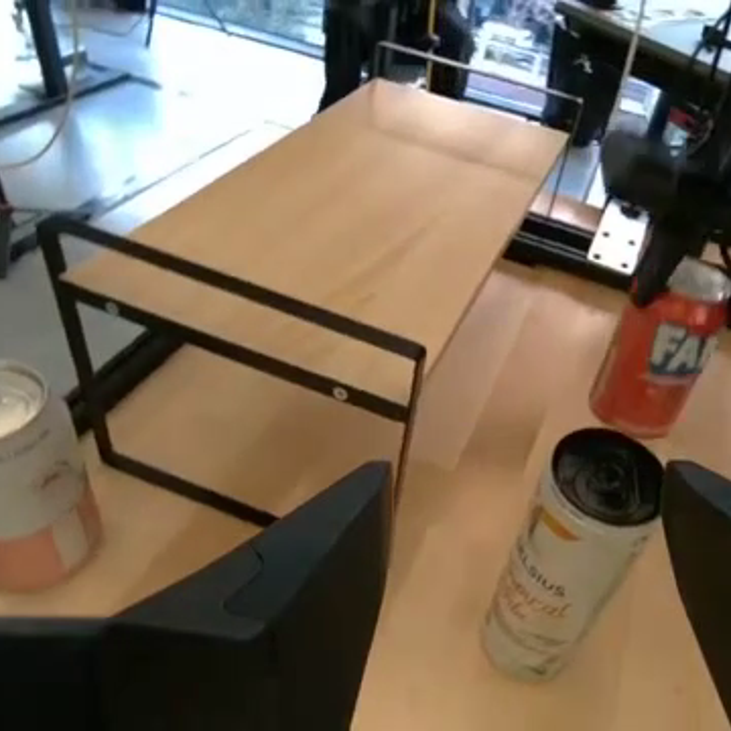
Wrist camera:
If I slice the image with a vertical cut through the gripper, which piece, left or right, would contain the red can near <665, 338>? Right.
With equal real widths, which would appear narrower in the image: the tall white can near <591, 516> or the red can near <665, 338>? The red can.
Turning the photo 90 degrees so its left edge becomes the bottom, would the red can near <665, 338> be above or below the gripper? Above.
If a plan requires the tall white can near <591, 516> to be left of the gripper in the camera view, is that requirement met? No.
